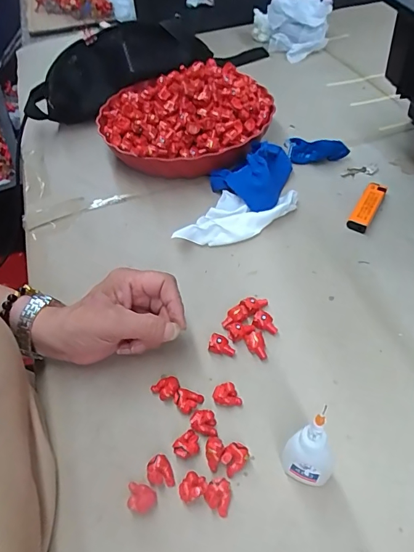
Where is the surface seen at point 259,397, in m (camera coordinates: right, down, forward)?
(0.045, 0.104, 0.356)

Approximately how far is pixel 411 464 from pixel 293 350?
0.413 ft

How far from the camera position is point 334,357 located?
14.83 inches

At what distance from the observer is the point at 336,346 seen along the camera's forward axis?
0.384m

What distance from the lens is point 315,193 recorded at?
1.695 feet

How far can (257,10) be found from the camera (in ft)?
2.616

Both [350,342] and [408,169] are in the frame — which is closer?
[350,342]

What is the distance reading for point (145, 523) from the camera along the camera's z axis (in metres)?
0.302

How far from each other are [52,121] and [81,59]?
0.105m

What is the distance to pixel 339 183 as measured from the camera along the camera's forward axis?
53.1 centimetres

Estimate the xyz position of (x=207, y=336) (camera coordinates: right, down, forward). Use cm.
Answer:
(0.1, 5.7, 39.4)

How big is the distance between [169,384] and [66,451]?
98 millimetres

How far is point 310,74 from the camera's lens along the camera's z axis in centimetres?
74.3

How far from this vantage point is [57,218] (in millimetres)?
520

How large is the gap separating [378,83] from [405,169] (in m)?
0.221

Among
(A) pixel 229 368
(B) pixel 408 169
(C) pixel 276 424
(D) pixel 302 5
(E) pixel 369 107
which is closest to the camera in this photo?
(C) pixel 276 424

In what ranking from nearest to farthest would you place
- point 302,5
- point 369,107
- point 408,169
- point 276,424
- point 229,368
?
point 276,424 < point 229,368 < point 408,169 < point 369,107 < point 302,5

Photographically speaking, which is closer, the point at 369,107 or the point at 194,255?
the point at 194,255

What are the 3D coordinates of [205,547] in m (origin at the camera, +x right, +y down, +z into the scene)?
(-0.001, 0.190, 0.290)

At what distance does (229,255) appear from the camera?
1.485ft

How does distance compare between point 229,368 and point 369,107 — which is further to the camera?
point 369,107

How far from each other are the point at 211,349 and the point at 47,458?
6.25 inches

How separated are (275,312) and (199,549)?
0.684 ft
